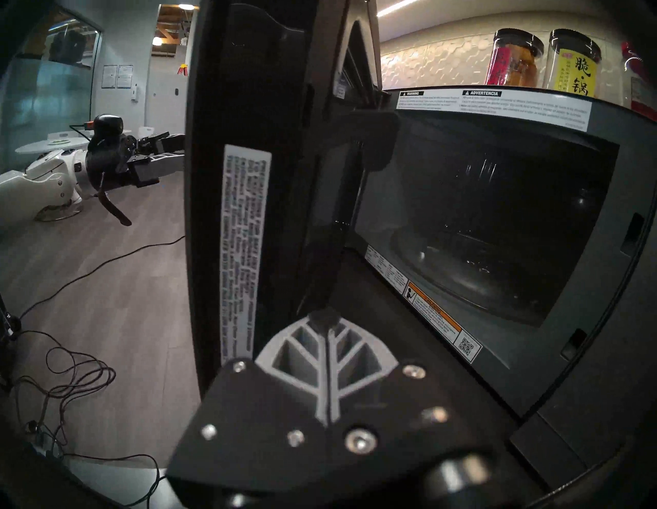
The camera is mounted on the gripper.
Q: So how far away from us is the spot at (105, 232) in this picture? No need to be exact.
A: 202 cm
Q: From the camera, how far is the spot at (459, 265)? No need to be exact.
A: 41 cm
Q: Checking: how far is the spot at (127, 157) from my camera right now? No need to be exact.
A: 31 cm
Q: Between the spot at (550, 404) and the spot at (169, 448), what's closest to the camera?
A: the spot at (550, 404)
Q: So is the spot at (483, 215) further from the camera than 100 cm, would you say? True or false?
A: false
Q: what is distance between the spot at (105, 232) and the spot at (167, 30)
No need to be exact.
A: 405 cm
